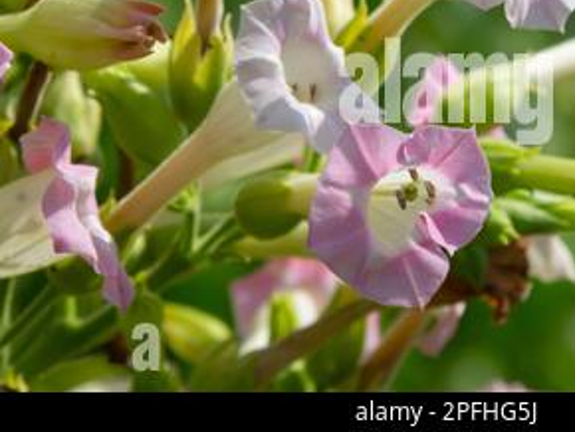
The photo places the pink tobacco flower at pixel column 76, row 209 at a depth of 55.1 cm.
